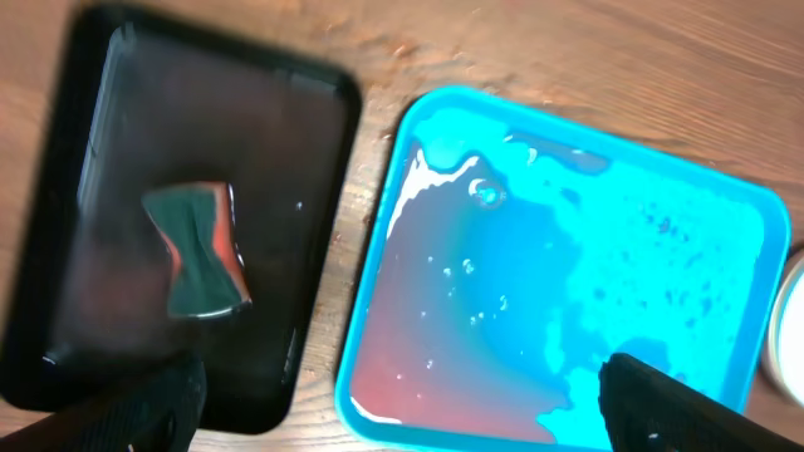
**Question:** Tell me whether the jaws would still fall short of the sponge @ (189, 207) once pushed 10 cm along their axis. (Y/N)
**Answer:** Y

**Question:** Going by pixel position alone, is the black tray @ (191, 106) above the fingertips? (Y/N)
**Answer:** Y.

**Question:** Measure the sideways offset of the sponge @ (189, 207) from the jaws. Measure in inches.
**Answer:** It comes to 5.7 in left.

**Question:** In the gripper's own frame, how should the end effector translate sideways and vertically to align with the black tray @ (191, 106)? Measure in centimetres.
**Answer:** Shift 15.5 cm left and 2.1 cm up.

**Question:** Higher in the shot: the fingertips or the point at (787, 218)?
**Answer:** The point at (787, 218) is higher in the shot.

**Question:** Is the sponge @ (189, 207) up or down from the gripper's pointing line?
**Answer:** It's down in the gripper's frame.

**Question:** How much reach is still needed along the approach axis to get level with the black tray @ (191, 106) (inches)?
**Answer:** Around 9.2 in forward.

